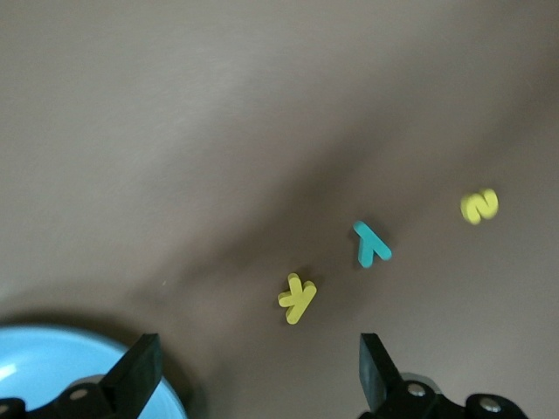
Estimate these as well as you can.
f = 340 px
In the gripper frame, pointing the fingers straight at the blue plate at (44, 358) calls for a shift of 15.1cm left and 4.1cm down.
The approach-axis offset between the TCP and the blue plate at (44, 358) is 5.9cm.
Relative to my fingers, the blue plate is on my left.
